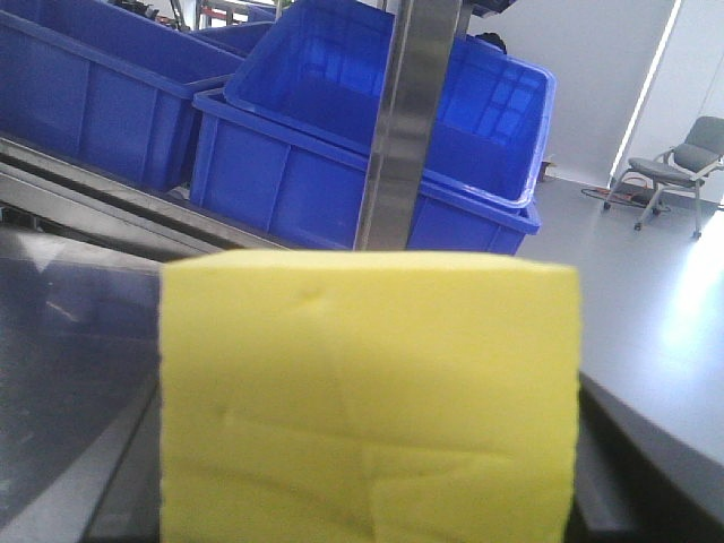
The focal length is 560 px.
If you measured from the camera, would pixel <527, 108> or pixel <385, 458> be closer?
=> pixel <385, 458>
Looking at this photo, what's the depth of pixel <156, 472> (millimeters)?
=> 81 mm
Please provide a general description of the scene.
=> A blurry, rounded block fills the lower centre of the view, very close to the camera and above a dark, shiny surface. Behind it are several large plastic bins and a vertical metal post. A chair stands on a smooth floor in the background at the right.
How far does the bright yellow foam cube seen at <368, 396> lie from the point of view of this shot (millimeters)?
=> 76 mm
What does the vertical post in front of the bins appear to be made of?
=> The post appears to be made of metal.
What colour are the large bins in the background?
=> The large bins are blue.
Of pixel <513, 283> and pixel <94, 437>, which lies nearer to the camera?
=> pixel <513, 283>
